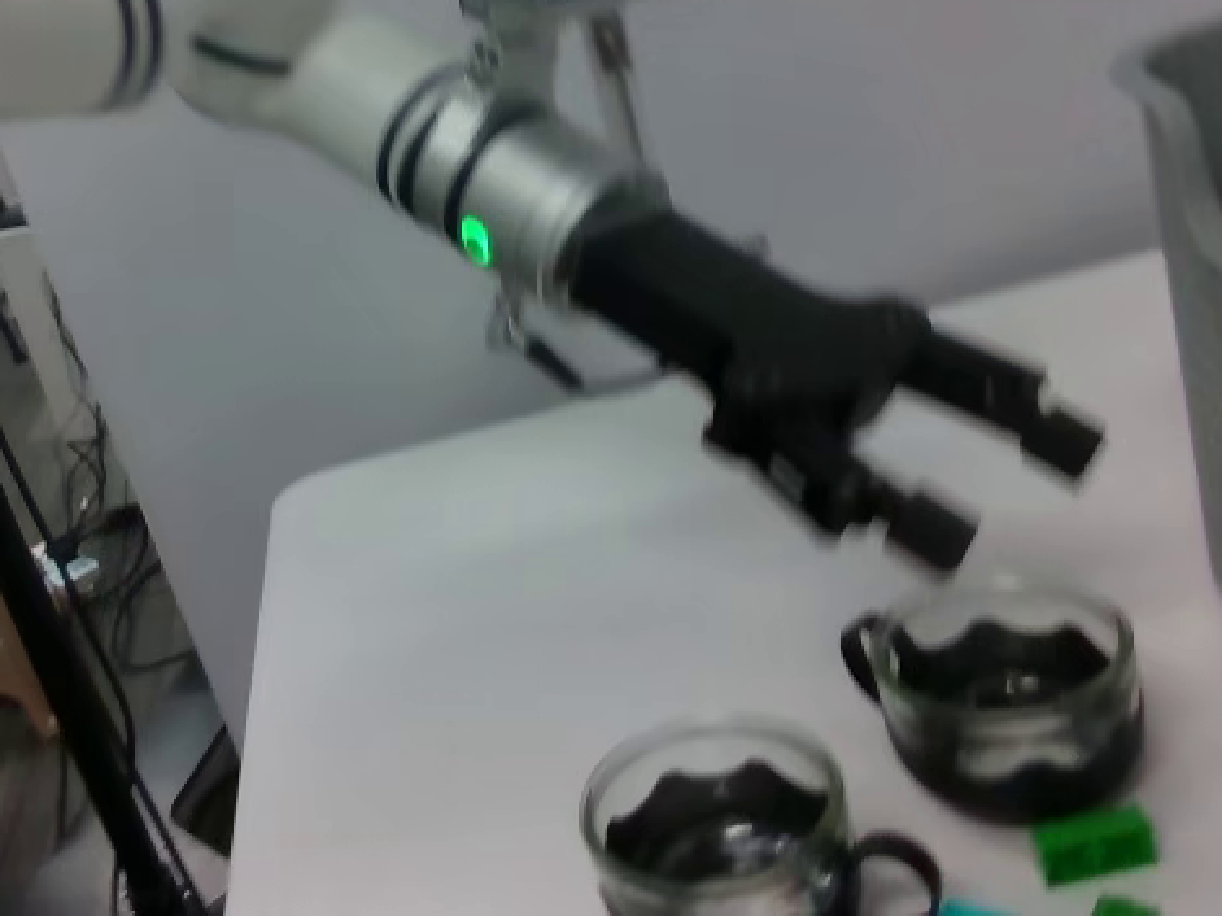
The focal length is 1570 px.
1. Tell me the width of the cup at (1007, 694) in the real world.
7.1 centimetres
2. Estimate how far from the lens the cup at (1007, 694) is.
48.2 centimetres
